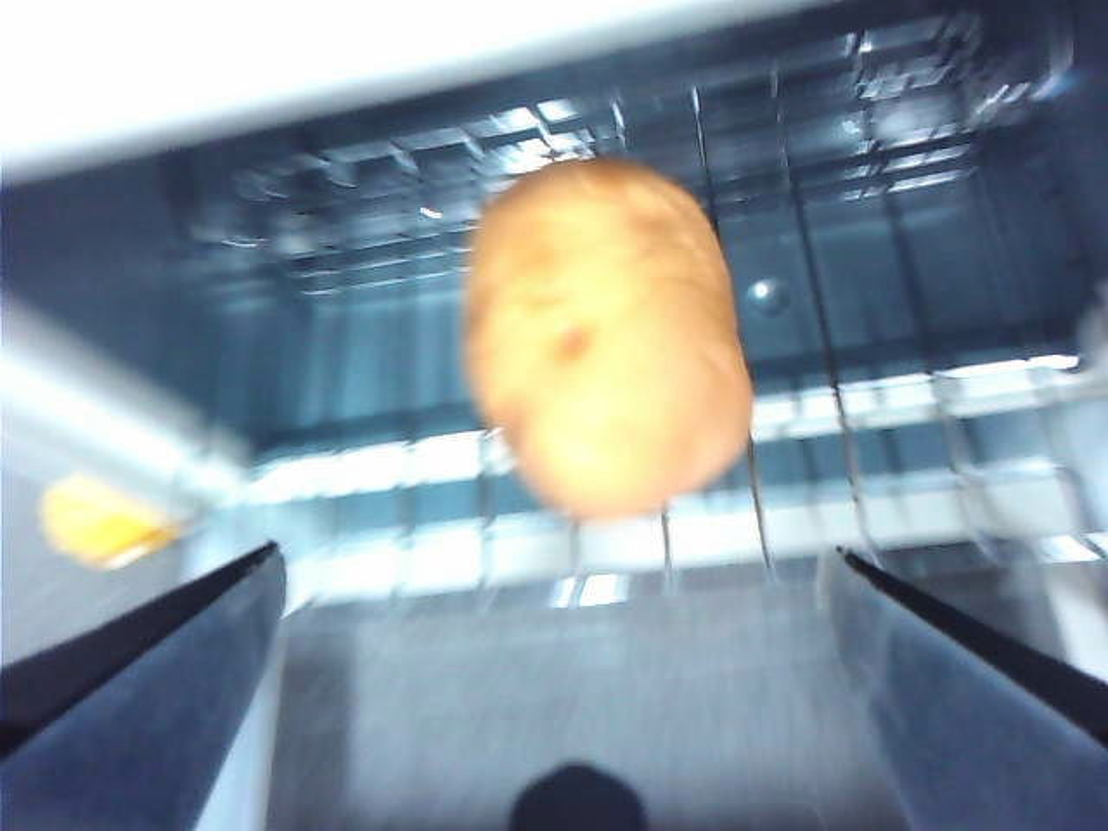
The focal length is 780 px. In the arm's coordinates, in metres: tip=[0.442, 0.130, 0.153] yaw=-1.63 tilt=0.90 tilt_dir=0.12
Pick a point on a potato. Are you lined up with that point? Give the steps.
Potato: at (606, 338)
Where the gripper would land if lowered vertically: (657, 696)
Gap right in the image ≈ 0.006 m (measured parallel to the ground, though from here the point appears left of the landing spot)
Gap up in the image ≈ 0.050 m
Image right, in the arm's axes = (cos(yaw), sin(yaw)) = (cos(-1.63), sin(-1.63)) = (-0.059, -0.998)
Image up, in the arm's axes = (-sin(yaw), cos(yaw)) = (0.998, -0.059)
Move = gap right × image right + gap up × image up = 0.006 × (-0.059, -0.998) + 0.050 × (0.998, -0.059) = (0.050, -0.009) m
New position = tip + move = (0.442, 0.130) + (0.050, -0.009) = (0.492, 0.121) m
Distance to move = √(0.050² + (-0.009)²) = 0.051 m
Lined up (within 0.02 m)? 0.051 ≥ 0.02, so no
